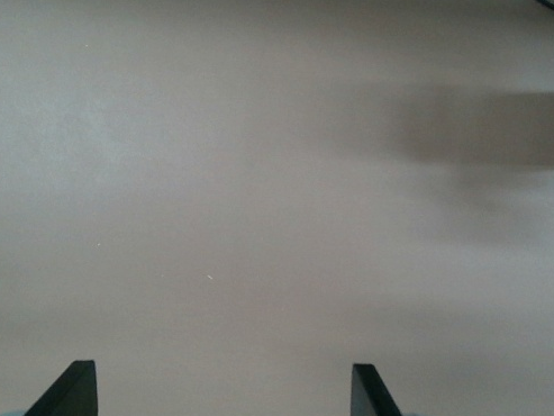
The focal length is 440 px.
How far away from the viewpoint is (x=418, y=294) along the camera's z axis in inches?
22.24

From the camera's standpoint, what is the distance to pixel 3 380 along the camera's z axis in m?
0.55

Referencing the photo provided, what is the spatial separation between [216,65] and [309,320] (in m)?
0.35

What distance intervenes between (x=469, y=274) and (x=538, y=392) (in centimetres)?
18.0

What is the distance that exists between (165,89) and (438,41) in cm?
35.3

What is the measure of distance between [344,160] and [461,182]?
15.2 cm

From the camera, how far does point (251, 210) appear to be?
55.8cm

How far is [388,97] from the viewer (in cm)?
56.2

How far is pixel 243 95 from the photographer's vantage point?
1.825ft

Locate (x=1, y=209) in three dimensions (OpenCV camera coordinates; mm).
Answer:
(-360, 2, 548)

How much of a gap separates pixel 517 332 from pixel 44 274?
2.031 feet

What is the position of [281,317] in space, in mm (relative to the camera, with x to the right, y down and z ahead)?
(5, 142, 560)

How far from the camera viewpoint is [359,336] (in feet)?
1.85

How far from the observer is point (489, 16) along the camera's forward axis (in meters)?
0.56

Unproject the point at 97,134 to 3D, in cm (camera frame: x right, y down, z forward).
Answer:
(-23.2, -9.5, 55.1)

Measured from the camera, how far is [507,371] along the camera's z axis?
0.57m

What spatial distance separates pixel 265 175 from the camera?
0.56 meters

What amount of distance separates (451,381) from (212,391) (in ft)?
1.02
